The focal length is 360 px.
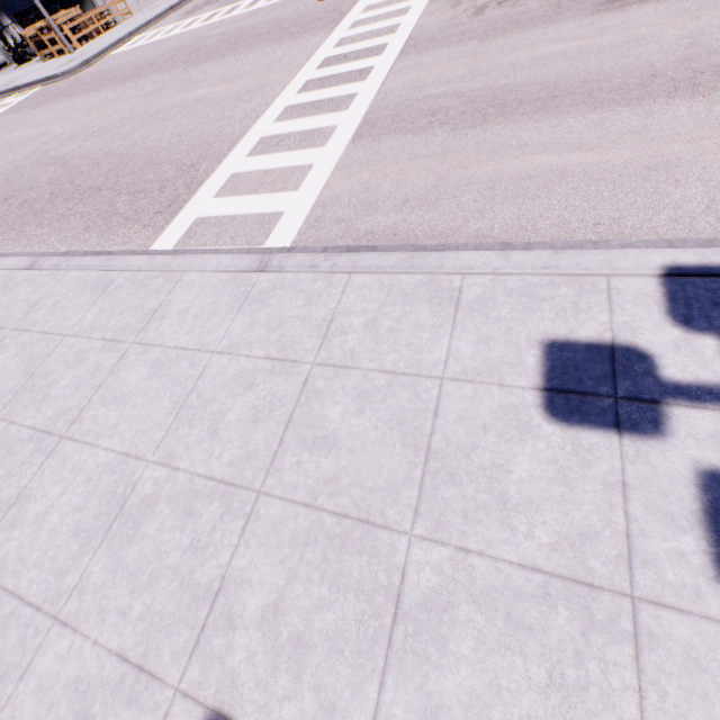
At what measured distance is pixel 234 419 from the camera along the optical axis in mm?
3383

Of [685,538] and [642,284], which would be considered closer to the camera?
[685,538]

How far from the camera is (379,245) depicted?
459 centimetres

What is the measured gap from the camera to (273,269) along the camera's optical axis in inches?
178

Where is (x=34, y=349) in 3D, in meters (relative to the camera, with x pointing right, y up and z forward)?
(-4.46, 0.15, 4.93)

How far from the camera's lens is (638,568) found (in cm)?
205

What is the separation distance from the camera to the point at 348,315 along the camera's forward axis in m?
3.77

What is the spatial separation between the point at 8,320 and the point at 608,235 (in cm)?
831

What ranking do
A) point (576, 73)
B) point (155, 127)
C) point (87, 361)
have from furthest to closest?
1. point (155, 127)
2. point (576, 73)
3. point (87, 361)

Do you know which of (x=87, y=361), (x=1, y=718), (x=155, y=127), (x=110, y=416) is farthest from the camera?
(x=155, y=127)

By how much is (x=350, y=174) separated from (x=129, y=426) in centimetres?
489

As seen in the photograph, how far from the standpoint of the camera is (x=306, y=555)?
2543 millimetres

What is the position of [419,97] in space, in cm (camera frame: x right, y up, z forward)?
(114, 507, 695)

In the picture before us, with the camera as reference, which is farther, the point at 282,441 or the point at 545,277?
the point at 545,277

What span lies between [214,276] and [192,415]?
212cm

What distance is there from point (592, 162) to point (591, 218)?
1128mm

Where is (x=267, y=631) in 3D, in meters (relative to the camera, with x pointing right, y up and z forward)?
(-0.60, -1.77, 2.34)

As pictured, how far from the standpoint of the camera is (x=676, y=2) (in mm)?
6422

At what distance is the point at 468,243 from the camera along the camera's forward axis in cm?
420

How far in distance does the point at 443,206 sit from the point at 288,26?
45.2 feet

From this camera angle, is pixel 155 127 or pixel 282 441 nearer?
pixel 282 441

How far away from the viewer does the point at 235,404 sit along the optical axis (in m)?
3.48

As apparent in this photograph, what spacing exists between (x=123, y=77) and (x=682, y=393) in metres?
22.6
